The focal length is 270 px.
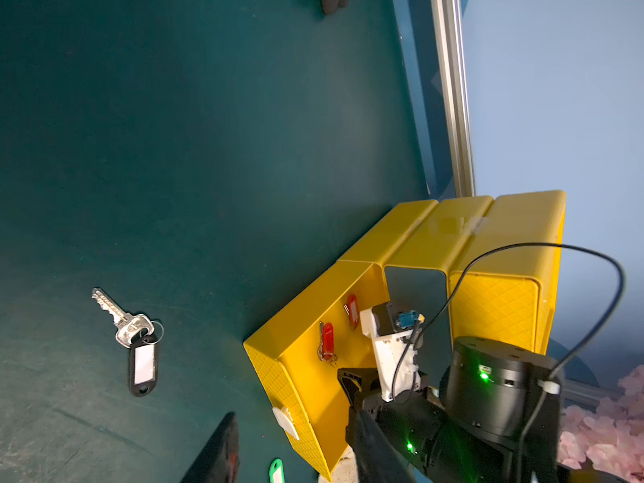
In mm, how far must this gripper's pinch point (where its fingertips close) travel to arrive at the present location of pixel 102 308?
179

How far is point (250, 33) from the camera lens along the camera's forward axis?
267 millimetres

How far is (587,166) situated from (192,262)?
62.7cm

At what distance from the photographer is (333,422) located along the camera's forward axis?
0.356 metres

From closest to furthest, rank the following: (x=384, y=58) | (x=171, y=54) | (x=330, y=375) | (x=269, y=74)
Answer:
(x=171, y=54)
(x=269, y=74)
(x=330, y=375)
(x=384, y=58)

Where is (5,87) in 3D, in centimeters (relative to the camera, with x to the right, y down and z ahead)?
(-18.5, -8.4, 14.6)

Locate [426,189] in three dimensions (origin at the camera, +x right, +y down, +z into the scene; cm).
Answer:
(21.6, -10.0, 59.6)

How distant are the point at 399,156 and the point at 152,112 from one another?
15.73 inches

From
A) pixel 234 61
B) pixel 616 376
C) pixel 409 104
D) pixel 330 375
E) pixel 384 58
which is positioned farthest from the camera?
pixel 616 376

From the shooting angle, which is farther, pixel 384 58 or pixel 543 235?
pixel 384 58

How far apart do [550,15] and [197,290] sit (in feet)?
1.872

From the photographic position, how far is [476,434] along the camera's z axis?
0.193 meters

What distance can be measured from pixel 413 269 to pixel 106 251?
0.947ft

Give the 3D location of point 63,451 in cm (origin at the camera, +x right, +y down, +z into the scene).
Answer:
(-18.4, 14.0, 16.8)

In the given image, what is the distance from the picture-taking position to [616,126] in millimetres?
459

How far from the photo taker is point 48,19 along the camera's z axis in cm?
16.0

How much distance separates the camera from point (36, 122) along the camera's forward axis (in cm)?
15.6

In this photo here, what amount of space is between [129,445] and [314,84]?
0.388 meters

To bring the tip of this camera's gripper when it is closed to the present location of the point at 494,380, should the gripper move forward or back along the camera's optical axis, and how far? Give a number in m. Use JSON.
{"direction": "forward", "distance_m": 0.106}

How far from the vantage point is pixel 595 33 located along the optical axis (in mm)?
411

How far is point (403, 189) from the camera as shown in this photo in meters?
0.516

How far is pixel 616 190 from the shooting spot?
502mm

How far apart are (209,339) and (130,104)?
0.637ft

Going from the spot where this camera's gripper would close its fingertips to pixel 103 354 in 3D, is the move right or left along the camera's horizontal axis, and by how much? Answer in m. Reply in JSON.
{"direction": "left", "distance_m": 0.156}

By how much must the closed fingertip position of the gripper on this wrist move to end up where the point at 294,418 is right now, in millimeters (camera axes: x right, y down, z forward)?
(-22, 124, 189)

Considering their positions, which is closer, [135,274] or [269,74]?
[135,274]
